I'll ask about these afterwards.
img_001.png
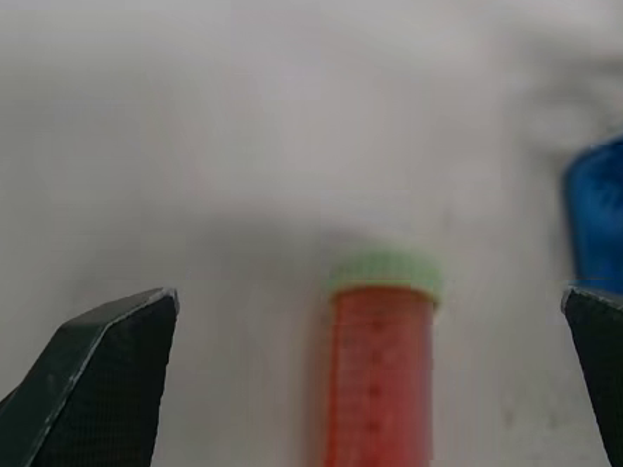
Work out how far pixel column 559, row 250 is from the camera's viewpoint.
Estimated at 204 mm.

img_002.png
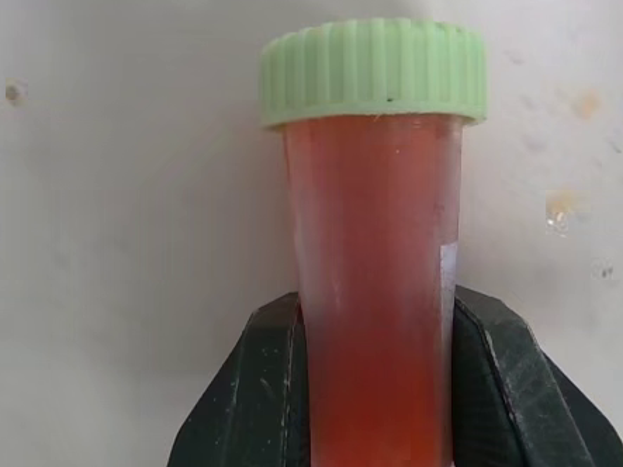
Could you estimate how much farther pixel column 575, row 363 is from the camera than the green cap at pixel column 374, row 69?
Around 36 mm deeper.

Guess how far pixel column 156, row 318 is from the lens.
I'd say 107 mm.

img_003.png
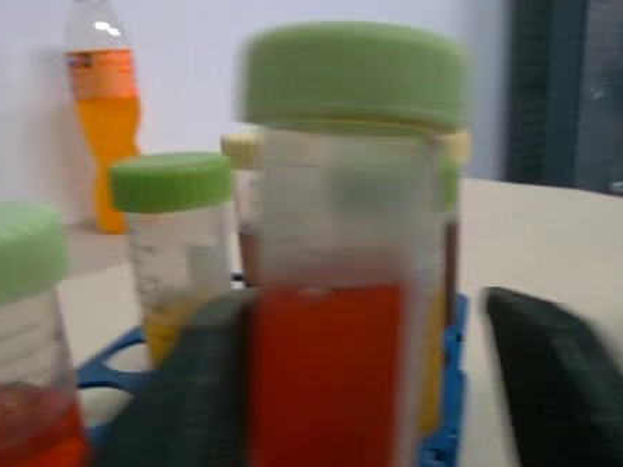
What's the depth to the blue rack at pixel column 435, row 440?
That's 147 mm.

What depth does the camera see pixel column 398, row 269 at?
It's 81 mm away.

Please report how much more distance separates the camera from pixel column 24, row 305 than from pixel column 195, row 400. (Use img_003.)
The gap is 28 mm.

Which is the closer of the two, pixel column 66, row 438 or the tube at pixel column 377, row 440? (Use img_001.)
Pixel column 66, row 438, it seems.

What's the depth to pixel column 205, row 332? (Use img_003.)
The camera is 85 mm from pixel column 205, row 332.

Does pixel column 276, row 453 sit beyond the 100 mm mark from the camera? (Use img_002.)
No.

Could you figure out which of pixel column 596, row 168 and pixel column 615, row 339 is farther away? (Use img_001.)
My answer is pixel column 596, row 168.

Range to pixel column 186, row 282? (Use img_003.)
I'd estimate 161 mm.

